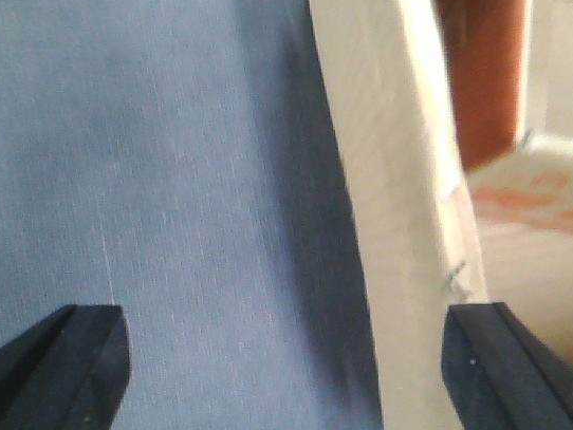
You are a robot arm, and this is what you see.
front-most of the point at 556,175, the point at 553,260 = The point at 556,175
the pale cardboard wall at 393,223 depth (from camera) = 20 centimeters
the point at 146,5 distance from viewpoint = 33 centimeters
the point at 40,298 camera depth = 30 centimeters
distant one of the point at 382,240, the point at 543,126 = The point at 543,126
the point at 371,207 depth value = 23 centimeters
